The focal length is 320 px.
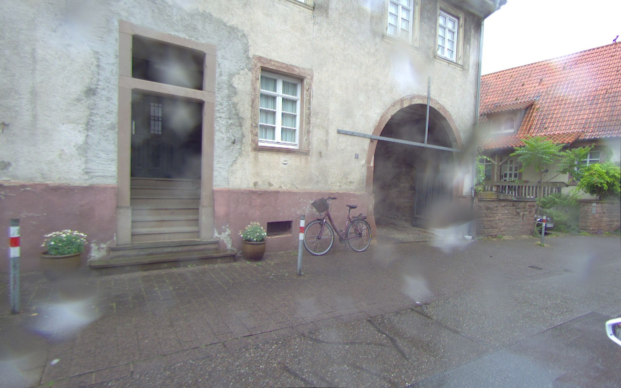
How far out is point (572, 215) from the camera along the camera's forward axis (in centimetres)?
1383

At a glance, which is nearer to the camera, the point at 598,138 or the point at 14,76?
the point at 14,76

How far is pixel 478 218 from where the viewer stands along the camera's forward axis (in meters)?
10.5

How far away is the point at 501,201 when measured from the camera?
10.9 meters

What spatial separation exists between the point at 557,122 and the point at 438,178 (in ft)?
38.5

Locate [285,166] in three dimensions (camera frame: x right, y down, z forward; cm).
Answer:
(-56, -59, 659)

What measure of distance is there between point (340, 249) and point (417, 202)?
16.9 ft

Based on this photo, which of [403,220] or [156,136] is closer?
[156,136]

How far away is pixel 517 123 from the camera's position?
18866 mm

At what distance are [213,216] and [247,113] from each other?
198 centimetres

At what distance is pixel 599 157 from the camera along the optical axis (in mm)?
15334

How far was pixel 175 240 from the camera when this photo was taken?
561cm

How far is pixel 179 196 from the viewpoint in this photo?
649 cm

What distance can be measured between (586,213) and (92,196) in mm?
16797

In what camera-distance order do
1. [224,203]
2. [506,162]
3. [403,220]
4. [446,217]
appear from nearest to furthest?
[224,203] → [446,217] → [403,220] → [506,162]

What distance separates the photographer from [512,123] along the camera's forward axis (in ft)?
61.9

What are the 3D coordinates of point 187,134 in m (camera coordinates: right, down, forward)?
(-2.83, -1.35, 7.18)

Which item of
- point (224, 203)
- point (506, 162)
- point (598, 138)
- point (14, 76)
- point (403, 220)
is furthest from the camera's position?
point (506, 162)

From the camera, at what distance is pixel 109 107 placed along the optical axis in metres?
4.87

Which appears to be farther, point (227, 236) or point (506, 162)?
point (506, 162)

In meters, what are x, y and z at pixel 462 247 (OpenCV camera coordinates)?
(3.77, 1.25, 8.05)

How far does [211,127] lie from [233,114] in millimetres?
467

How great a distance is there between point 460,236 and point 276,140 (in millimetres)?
6693
